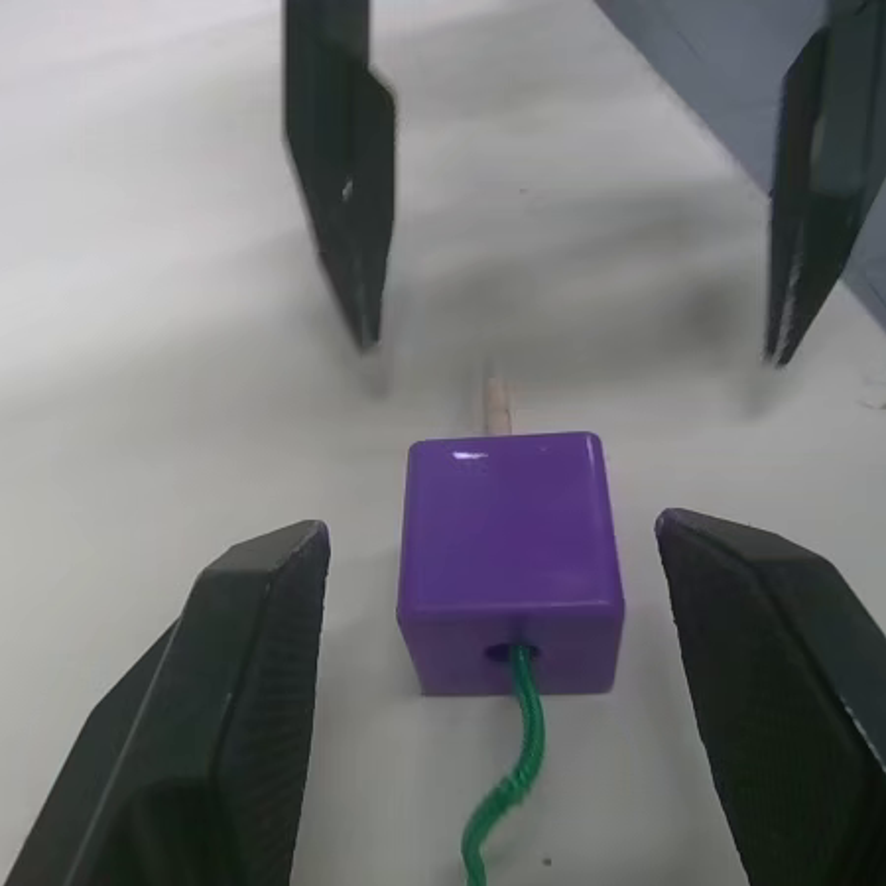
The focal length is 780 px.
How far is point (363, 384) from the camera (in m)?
0.156
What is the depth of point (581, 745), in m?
0.107
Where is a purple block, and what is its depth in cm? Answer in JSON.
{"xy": [510, 544], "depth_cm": 10.1}
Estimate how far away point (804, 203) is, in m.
0.120
